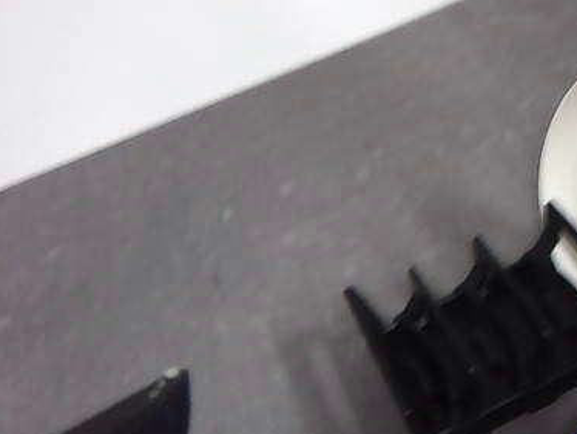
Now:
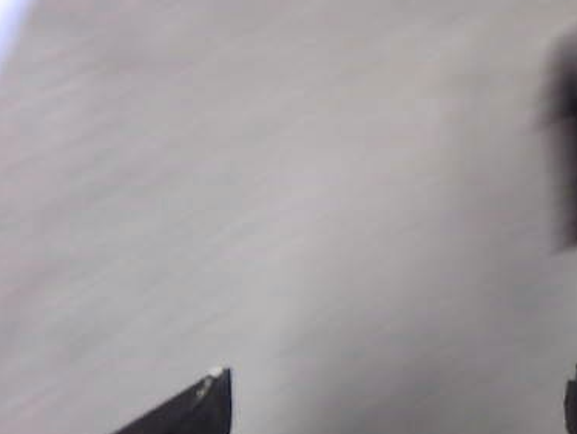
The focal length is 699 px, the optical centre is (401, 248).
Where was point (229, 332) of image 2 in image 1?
out of view
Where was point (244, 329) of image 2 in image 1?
out of view
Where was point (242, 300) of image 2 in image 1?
out of view
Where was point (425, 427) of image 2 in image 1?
out of view
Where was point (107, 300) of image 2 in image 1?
out of view
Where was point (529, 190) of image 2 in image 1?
[371, 432]
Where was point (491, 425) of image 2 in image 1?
out of view
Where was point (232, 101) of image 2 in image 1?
hidden
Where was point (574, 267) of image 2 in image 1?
out of view
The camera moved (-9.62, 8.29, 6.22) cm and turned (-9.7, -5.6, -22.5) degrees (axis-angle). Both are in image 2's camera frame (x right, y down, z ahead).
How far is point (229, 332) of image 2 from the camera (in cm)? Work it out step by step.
In image 1: out of view, so can't triangulate
Estimated depth ≈ 43.8 cm
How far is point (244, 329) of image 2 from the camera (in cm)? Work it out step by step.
In image 1: out of view, so can't triangulate
Estimated depth ≈ 43.9 cm
